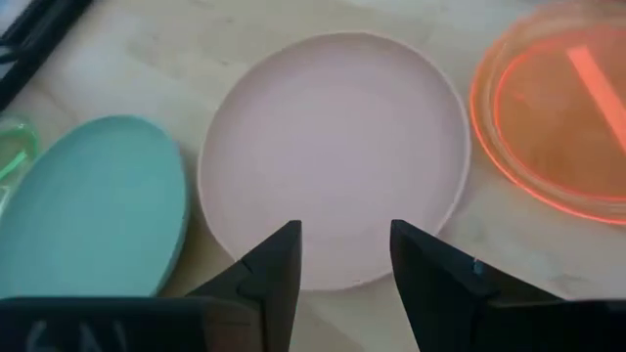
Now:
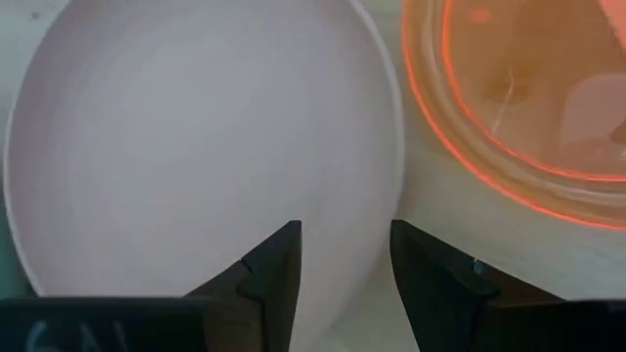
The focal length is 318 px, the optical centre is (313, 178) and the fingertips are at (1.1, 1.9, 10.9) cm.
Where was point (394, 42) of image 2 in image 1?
[466, 93]
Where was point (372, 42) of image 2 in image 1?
[453, 93]
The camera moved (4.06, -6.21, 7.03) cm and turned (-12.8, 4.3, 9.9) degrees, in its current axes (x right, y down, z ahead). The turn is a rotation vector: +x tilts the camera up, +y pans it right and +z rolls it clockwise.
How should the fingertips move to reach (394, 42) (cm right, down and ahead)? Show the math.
In image 1: (466, 93)
Lens distortion: small
Corrected for the turn = (466, 93) rotated by (12.8, -4.3, -9.9) degrees = (427, -11)
Parallax in y = -11 − 42 = -53 px
Pixels from centre = -11 − 178 = -189 px
Depth = (focal length × move down − pixels from centre × move ahead) / parallax = (318 × (-6.21) − (-189) × 7.03) / (-53) = (-1974.78 − (-1328.67)) / (-53) = -646.11 / (-53) = 12.2 cm
Right of the camera = (x − centre x) × depth / focal length = (394 − 313) × 12.2 / 318 = 3.1 cm
Down from the camera = (y − centre y) × depth / focal length = (42 − 178) × 12.2 / 318 = -5.2 cm
Offset = (right, down, depth) − fingertips = (3.1, -5.2, 12.2) − (1.1, 1.9, 10.9) = (2.0, -7.1, 1.3) cm
Would closing now pinch that exact spot? no
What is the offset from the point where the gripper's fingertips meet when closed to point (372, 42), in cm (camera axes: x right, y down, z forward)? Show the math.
In image 1: (453, 93)
Lens distortion: small
Corrected for the turn = (453, 93) rotated by (12.8, -4.3, -9.9) degrees = (414, -9)
Parallax in y = -9 − 42 = -51 px
Pixels from centre = -9 − 178 = -187 px
Depth = (focal length × move down − pixels from centre × move ahead) / parallax = (318 × (-6.21) − (-187) × 7.03) / (-51) = (-1974.78 − (-1314.61)) / (-51) = -660.17 / (-51) = 12.9 cm
Right of the camera = (x − centre x) × depth / focal length = (372 − 313) × 12.9 / 318 = 2.4 cm
Down from the camera = (y − centre y) × depth / focal length = (42 − 178) × 12.9 / 318 = -5.5 cm
Offset = (right, down, depth) − fingertips = (2.4, -5.5, 12.9) − (1.1, 1.9, 10.9) = (1.3, -7.4, 2.0) cm
Would closing now pinch that exact spot? no
